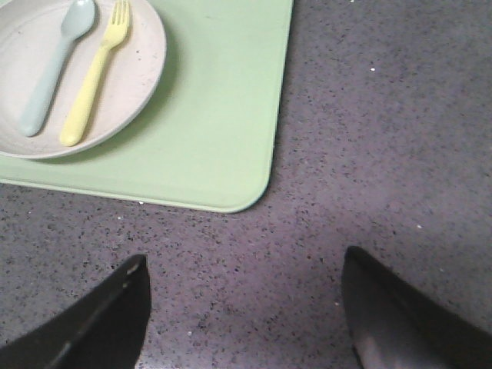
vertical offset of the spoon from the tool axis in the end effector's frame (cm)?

up 8.0 cm

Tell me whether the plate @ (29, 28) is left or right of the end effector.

left

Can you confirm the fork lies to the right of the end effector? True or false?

false

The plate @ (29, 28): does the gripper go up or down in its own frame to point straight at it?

up

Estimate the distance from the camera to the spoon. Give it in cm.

37.8 cm

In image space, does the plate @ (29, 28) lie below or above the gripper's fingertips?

above

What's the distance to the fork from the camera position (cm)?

38.0 cm

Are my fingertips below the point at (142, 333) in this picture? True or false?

false

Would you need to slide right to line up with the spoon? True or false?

false

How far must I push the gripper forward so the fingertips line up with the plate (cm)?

31.5 cm

